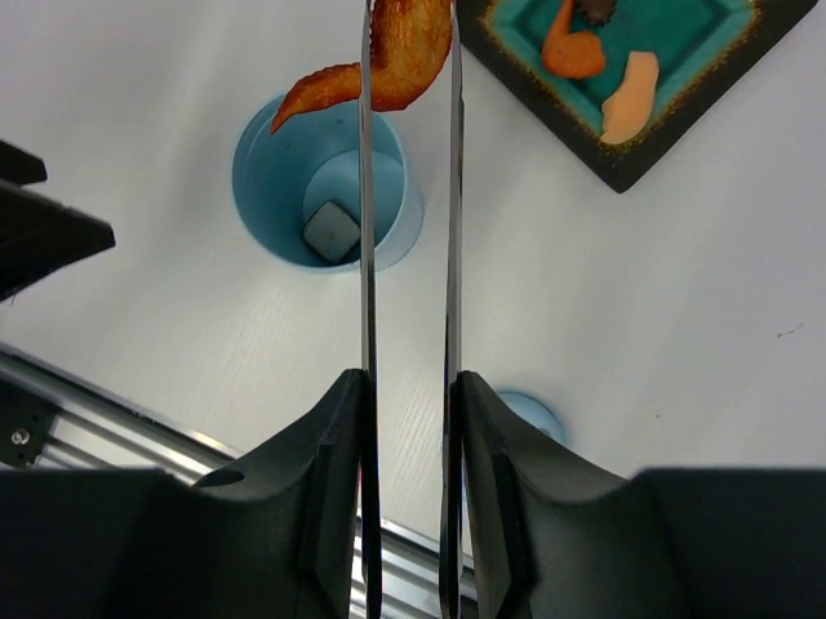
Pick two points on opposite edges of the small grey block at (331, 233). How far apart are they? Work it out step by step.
Actual span ≈ 4.1 cm
Endpoints: (313, 216), (350, 250)
Span in the image = √((350 - 313)² + (250 - 216)²) = 50 px
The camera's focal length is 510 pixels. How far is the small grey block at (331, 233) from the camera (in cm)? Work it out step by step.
Depth = focal length · actual span / span in the image = 510 · 4.1 / 50 = 41.8 cm
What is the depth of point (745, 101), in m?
0.41
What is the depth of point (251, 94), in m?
0.44
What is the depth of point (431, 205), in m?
0.43
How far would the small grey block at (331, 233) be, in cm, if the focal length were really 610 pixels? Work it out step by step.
Depth = focal length · actual span / span in the image = 610 · 4.1 / 50 = 50.0 cm
